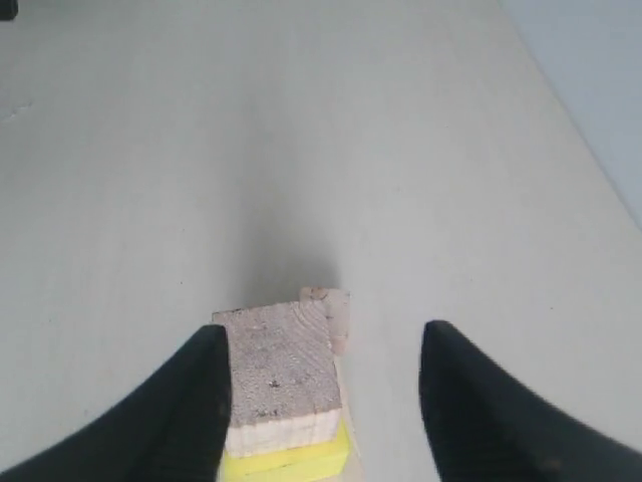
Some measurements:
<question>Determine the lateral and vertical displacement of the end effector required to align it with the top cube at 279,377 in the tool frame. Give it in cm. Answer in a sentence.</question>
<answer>Aligning the claw with the top cube at 279,377 in the tool frame takes 1.7cm to the left and 5.4cm down.</answer>
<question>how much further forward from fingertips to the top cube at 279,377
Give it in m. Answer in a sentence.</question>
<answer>Along the gripper's pointing direction, the top cube at 279,377 lies ahead of the fingertips by 0.064m.</answer>
